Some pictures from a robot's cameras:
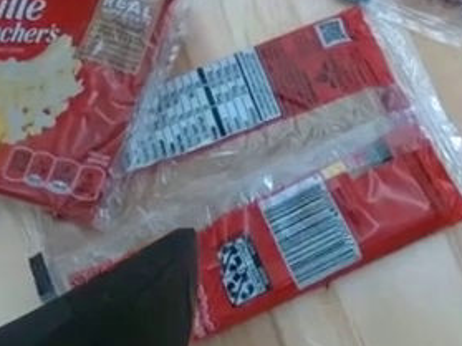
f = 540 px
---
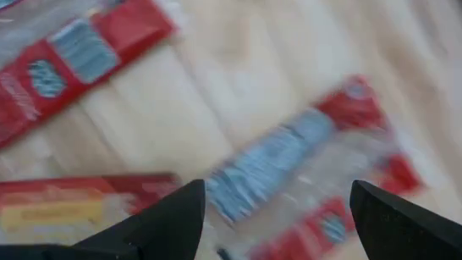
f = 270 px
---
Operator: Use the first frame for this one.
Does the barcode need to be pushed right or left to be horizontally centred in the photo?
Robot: left
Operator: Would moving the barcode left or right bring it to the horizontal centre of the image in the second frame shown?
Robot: right
